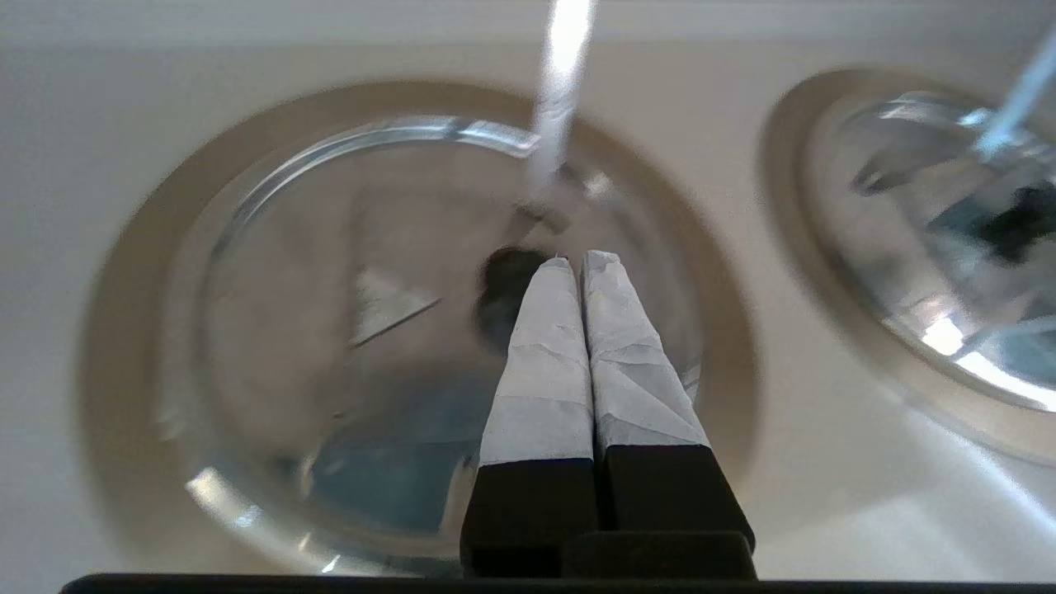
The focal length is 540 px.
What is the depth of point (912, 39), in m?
0.465
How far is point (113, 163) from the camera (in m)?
0.273
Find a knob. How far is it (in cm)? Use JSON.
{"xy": [498, 289], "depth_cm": 25.7}
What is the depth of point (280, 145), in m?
0.294
